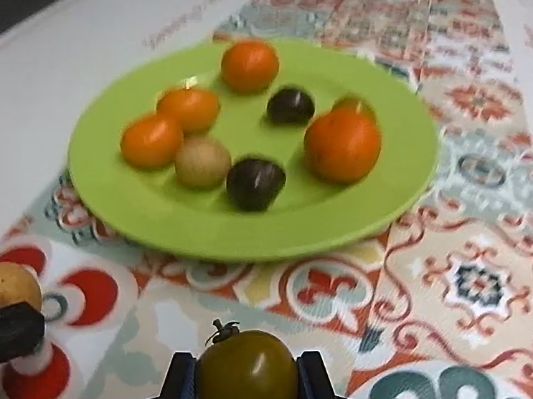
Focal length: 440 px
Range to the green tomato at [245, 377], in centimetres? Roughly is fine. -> 11 cm
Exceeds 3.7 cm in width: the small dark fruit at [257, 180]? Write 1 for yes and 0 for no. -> 0
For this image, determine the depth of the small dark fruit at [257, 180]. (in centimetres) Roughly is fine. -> 21 cm
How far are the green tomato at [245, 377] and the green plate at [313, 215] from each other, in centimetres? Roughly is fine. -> 11 cm
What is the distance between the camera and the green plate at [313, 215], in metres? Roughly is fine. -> 0.20 m
